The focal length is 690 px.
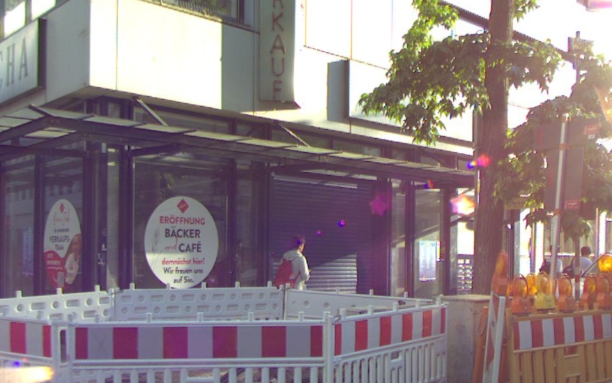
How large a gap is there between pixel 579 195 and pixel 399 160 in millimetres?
4066

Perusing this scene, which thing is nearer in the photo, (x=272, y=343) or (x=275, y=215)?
(x=272, y=343)

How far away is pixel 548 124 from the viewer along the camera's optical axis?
307 inches

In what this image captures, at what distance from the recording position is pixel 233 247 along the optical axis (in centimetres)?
1131

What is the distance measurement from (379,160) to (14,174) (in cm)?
677

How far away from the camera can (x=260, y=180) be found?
11960 millimetres

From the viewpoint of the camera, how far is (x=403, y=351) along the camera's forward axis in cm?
700

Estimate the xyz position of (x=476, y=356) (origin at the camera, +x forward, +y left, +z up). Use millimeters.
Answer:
(7121, -1731, -1618)

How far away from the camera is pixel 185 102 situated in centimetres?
1064

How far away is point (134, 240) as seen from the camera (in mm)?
10309

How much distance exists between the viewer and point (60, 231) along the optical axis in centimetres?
1078

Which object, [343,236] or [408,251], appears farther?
[408,251]

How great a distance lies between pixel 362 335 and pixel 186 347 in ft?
5.04

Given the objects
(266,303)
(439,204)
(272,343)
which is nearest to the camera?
(272,343)

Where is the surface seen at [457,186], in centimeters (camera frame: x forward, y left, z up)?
(1572, -333, 8)

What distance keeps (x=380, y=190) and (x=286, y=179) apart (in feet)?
8.25

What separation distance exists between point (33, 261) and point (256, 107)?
14.9 feet

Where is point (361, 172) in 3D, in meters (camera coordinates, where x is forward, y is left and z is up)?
(13.69, -1.06, 0.34)

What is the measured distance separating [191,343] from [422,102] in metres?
4.59

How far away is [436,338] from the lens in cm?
699

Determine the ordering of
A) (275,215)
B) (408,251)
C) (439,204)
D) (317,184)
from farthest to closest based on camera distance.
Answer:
(439,204)
(408,251)
(317,184)
(275,215)

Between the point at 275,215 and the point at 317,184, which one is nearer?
the point at 275,215

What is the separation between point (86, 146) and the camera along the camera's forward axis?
10.0 meters
